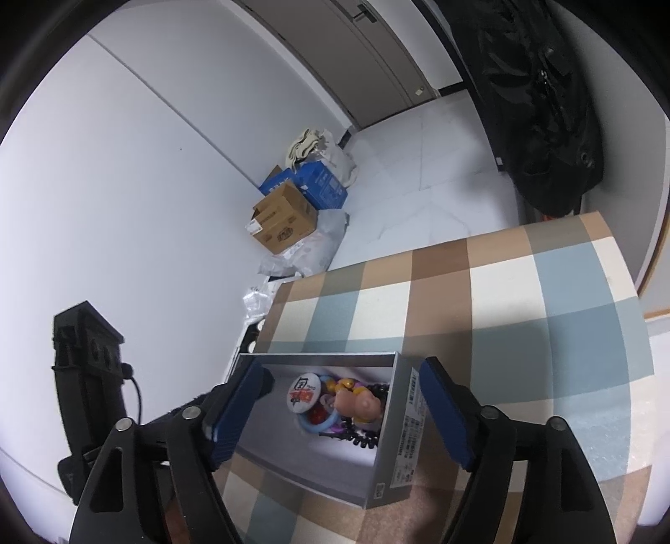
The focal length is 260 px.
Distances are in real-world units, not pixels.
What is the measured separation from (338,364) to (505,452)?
0.153 metres

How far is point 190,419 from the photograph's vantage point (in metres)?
0.066

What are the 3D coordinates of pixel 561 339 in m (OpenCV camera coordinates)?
(0.156, 0.034, 0.132)

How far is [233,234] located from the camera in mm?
1122

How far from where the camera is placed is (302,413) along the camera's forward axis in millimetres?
211

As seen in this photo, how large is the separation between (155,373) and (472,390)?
3.359 feet

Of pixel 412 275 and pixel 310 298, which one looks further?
pixel 310 298

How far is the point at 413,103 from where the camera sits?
1773mm

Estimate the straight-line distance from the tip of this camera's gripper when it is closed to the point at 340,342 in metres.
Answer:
0.139

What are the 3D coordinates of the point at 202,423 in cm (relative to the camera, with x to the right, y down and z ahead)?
(-4.5, 4.3, 6.6)

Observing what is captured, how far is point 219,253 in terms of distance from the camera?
1052 mm

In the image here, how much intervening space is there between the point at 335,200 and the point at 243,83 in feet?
3.591

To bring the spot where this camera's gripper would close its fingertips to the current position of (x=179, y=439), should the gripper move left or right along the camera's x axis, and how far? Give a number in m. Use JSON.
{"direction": "left", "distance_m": 0.049}

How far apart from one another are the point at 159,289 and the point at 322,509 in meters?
0.970

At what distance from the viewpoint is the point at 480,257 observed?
21.7 cm

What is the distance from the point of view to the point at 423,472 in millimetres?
143

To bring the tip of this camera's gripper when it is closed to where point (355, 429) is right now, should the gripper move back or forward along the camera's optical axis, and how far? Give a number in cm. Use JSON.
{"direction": "forward", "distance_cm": 4.8}

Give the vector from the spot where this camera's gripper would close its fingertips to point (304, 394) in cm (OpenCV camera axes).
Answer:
(-3.5, 5.8, 9.1)

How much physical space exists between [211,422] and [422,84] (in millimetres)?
2461

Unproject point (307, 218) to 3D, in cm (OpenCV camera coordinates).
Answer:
(-15.3, -31.7, 109.6)

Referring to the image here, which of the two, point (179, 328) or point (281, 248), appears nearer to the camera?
point (179, 328)

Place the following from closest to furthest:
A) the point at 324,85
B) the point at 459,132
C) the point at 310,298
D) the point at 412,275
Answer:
the point at 412,275 → the point at 310,298 → the point at 459,132 → the point at 324,85

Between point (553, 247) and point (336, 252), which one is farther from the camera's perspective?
point (336, 252)

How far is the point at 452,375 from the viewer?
0.177 meters

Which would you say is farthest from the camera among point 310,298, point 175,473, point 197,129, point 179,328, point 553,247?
point 197,129

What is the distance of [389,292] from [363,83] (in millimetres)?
2336

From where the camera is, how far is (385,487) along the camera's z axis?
11.4cm
